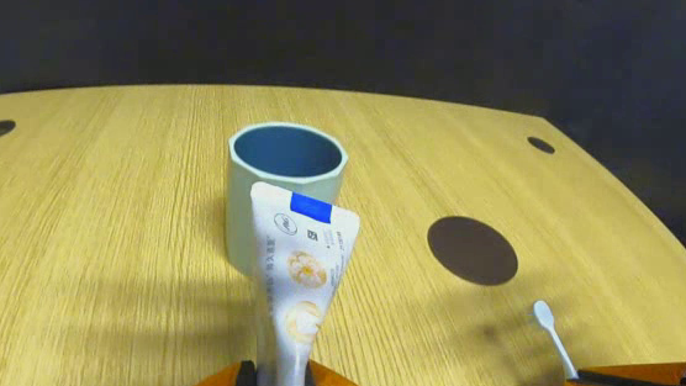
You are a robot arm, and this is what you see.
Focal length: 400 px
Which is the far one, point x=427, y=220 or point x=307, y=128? Point x=427, y=220 lies farther out.
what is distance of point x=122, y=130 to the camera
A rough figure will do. Depth: 44cm.
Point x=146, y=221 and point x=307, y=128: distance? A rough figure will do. 17cm
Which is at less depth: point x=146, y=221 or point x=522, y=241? Point x=146, y=221, by the look of it.
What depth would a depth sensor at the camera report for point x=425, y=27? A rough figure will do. Somewhere near 59cm.
